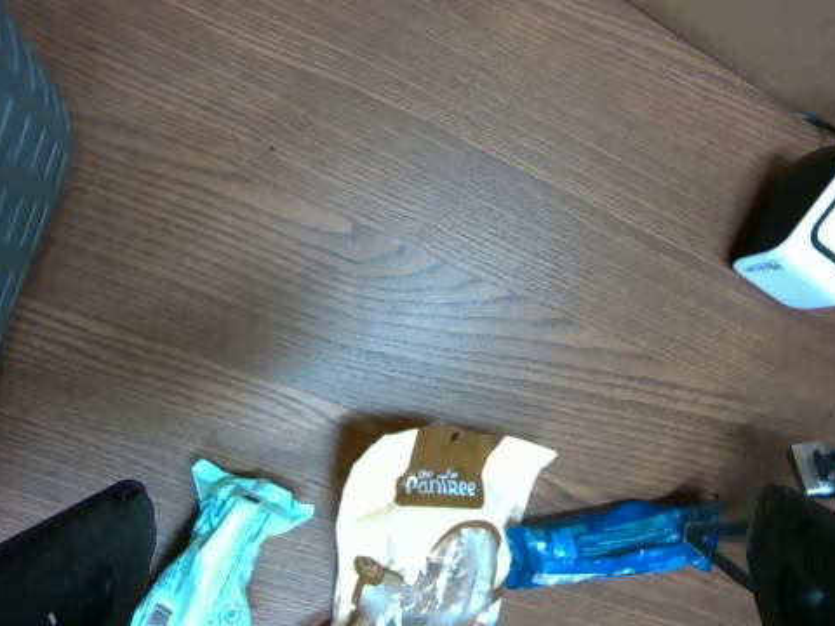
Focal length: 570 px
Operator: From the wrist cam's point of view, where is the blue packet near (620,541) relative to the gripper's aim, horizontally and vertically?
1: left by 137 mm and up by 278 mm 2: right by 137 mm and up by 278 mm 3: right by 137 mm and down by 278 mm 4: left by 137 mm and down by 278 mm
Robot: 3
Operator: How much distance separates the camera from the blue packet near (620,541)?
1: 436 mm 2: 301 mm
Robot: 1
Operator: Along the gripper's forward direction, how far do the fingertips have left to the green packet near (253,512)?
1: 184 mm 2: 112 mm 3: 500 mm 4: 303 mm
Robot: 1
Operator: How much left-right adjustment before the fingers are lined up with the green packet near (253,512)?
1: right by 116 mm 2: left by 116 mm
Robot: 2
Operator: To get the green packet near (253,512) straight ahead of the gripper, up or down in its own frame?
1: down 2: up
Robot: 1
